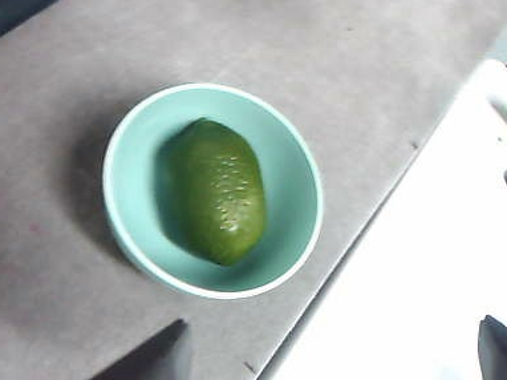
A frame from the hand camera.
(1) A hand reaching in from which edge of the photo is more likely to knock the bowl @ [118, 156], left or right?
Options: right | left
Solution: left
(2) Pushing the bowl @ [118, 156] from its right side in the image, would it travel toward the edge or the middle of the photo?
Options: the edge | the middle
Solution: the edge
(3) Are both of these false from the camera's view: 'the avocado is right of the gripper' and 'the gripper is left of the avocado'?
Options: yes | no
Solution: yes
